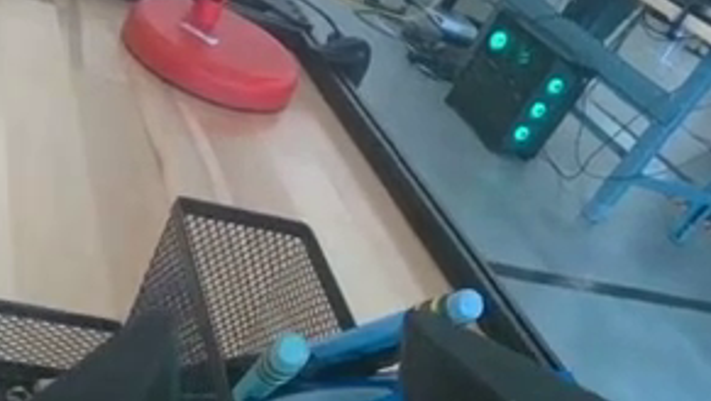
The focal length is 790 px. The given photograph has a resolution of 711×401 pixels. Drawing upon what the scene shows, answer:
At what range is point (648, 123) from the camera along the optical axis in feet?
11.670

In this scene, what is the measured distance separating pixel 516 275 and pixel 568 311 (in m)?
0.197

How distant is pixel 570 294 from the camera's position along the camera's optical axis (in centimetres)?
289.9

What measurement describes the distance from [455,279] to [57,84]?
29.1 cm

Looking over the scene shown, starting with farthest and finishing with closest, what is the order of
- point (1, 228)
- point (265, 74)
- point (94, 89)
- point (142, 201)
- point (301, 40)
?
point (301, 40)
point (265, 74)
point (94, 89)
point (142, 201)
point (1, 228)

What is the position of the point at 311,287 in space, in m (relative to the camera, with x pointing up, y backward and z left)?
(-0.030, -0.279, 0.016)

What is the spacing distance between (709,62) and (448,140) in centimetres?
99.9

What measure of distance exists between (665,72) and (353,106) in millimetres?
3287

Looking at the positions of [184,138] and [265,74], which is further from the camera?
[265,74]

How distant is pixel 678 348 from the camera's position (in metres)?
2.962

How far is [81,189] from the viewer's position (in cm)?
42.1

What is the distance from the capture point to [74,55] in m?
0.549

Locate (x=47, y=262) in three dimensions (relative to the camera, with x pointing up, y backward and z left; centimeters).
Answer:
(-2.9, -35.9, 14.6)

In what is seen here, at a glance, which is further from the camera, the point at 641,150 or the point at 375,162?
the point at 641,150

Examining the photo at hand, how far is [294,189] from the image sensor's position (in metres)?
0.545

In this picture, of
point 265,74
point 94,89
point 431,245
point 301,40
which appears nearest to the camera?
point 94,89

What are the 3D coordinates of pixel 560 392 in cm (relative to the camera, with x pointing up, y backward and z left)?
(-1.9, -8.4, -2.0)

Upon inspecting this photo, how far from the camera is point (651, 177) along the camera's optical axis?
367.8cm

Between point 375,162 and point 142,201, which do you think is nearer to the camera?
point 142,201

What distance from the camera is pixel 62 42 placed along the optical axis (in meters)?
0.558

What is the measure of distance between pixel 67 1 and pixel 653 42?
3522mm

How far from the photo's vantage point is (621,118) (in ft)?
12.896

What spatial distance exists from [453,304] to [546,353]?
0.323m
